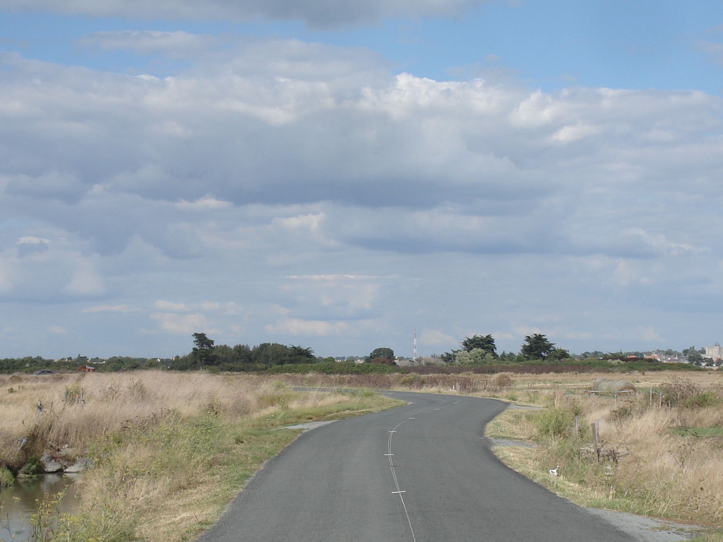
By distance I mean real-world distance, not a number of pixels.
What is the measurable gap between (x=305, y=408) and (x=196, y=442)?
23.4 metres

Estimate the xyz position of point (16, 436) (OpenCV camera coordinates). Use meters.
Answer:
(-12.17, 5.94, 28.11)

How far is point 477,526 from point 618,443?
1319 cm

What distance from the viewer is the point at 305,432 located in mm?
32177

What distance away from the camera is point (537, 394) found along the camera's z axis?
2501 inches

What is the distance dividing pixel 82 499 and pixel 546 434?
17.7m

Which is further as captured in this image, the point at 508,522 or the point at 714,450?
the point at 714,450

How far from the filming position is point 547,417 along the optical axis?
32.5 metres

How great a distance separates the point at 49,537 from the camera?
11.9 metres

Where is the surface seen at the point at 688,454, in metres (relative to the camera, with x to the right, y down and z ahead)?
(8.49, 4.78, 19.29)

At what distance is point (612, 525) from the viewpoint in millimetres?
12359

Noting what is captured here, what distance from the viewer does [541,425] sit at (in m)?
31.6

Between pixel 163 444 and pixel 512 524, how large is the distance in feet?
42.4

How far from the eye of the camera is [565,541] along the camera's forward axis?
35.5 feet

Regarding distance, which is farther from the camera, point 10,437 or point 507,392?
point 507,392

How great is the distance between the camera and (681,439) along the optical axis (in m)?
24.9

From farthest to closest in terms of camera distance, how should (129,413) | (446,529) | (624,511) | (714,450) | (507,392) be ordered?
(507,392) > (129,413) > (714,450) > (624,511) > (446,529)

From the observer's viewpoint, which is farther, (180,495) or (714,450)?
(714,450)

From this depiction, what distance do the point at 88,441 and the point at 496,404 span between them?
104ft

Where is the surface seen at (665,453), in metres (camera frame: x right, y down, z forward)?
(7.66, 4.60, 18.77)

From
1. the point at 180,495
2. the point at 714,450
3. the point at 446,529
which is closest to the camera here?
the point at 446,529

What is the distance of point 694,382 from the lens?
50886 millimetres

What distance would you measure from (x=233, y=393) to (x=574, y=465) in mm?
27346
